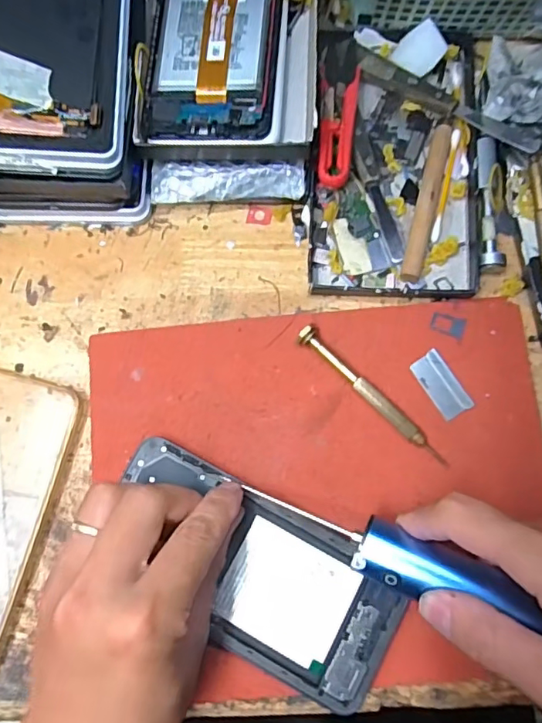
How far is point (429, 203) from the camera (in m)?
0.319
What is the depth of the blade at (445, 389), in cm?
31.0
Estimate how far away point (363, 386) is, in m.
0.301
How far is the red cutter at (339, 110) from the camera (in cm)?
33.0
